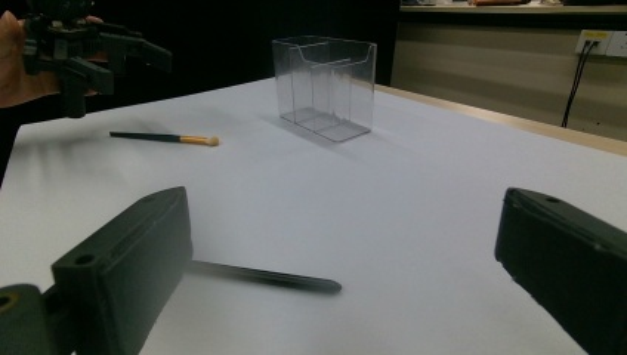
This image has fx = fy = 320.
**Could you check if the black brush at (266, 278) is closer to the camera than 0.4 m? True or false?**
True

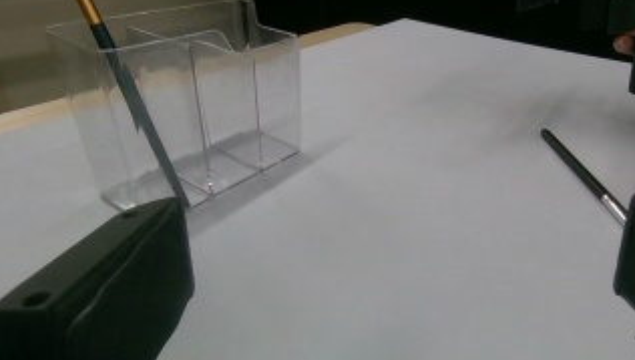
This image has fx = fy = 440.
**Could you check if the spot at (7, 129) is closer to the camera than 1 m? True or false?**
True

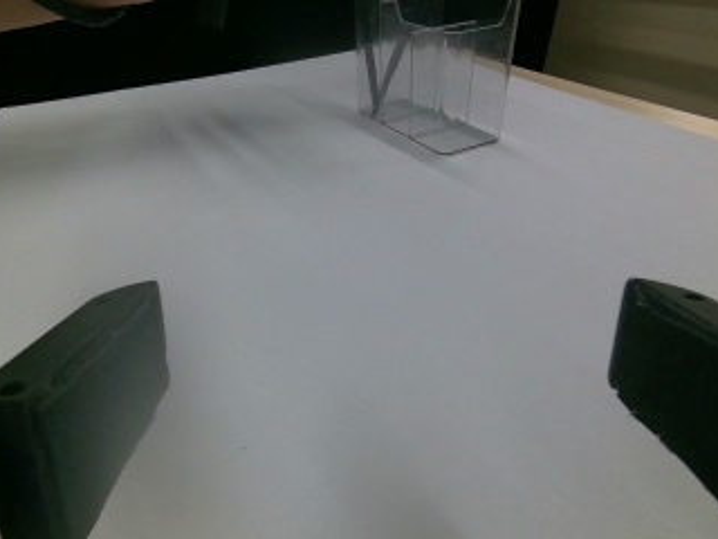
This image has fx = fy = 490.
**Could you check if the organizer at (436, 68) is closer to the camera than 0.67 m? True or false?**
True

